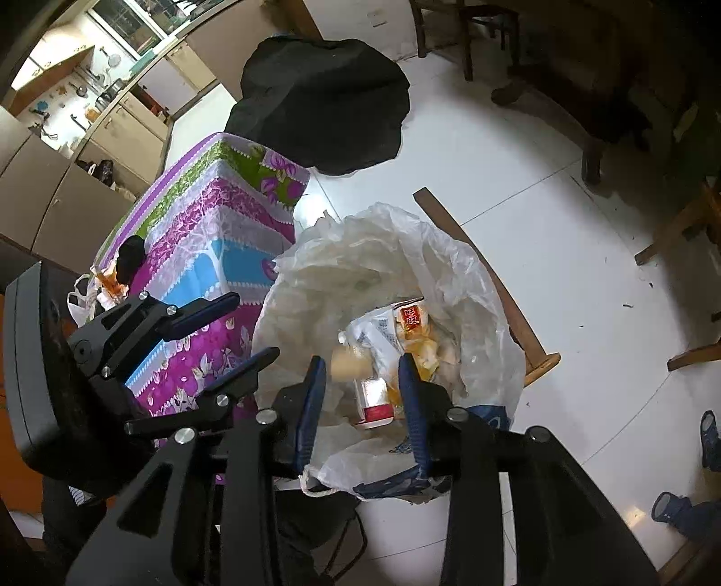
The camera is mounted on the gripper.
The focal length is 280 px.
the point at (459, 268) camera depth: 21.8 centimeters.
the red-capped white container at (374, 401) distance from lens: 34.8 centimeters.
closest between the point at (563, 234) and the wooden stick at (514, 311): The wooden stick at (514, 311).
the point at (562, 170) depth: 69.2 centimeters.
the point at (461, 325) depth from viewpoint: 28.1 centimeters.
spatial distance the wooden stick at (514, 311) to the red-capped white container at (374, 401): 28.4 centimeters.
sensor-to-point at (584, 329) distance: 56.3 centimeters.
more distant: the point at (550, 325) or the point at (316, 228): The point at (550, 325).
